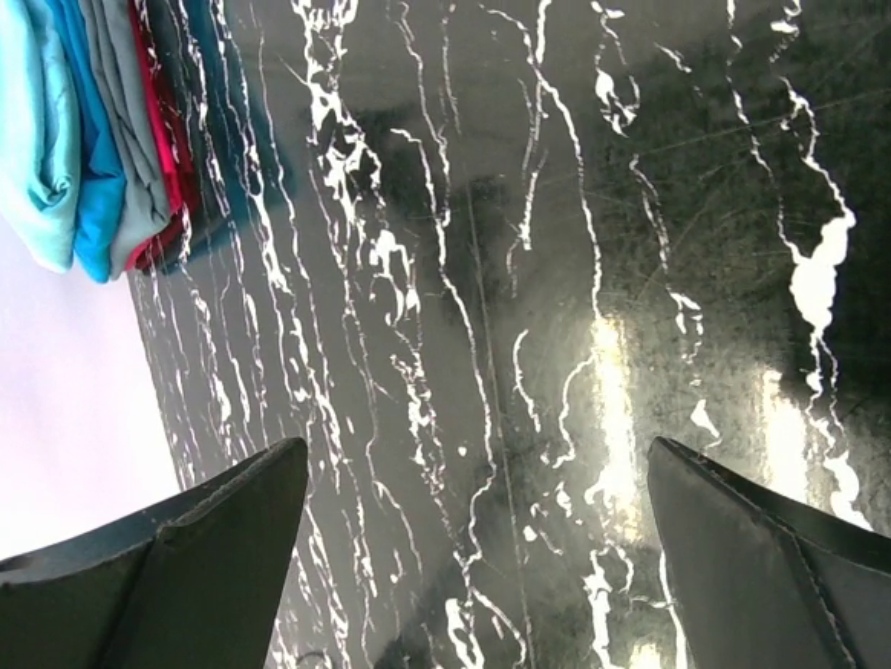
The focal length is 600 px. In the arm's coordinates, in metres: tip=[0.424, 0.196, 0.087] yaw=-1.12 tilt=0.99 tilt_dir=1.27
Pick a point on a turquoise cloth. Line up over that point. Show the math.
Turquoise cloth: pixel (103, 179)
Spot straight below the gripper: (644, 393)
Offset right in the picture: about -0.441 m
Offset up in the picture: about 0.087 m
Picture right, in the arm's axes = (cos(yaw), sin(yaw)) = (cos(-1.12), sin(-1.12)) = (0.436, -0.900)
Picture up, in the arm's axes = (-sin(yaw), cos(yaw)) = (0.900, 0.436)
Move = offset right * picture right + offset up * picture up = -0.441 * (0.436, -0.900) + 0.087 * (0.900, 0.436) = (-0.114, 0.435) m
Goal = tip + move = (0.424, 0.196) + (-0.114, 0.435) = (0.310, 0.631) m
Distance to move = sqrt((-0.114)^2 + 0.435^2) = 0.450 m
Already lined up (within 0.02 m)? 0.450 >= 0.02, so no
